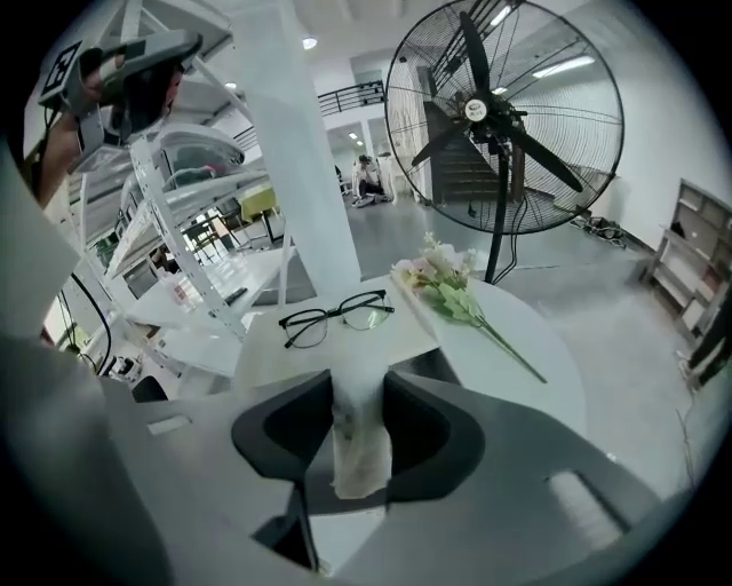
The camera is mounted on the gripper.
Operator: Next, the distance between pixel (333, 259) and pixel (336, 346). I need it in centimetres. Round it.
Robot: 64
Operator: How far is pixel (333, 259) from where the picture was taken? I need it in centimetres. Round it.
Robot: 79
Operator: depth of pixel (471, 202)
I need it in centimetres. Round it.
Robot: 56
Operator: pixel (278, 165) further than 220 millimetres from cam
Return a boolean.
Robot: true
